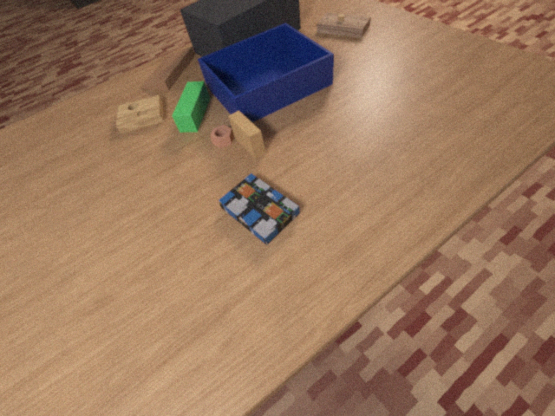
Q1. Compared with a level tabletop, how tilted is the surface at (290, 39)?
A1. 90 degrees

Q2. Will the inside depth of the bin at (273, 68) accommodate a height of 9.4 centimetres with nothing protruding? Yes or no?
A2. No

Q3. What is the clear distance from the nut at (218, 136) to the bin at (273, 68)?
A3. 2.7 centimetres

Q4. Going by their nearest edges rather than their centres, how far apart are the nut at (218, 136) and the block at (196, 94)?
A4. 4.4 centimetres

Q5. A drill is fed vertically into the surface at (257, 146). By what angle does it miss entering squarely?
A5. 90 degrees

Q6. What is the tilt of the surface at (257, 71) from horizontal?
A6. 0 degrees

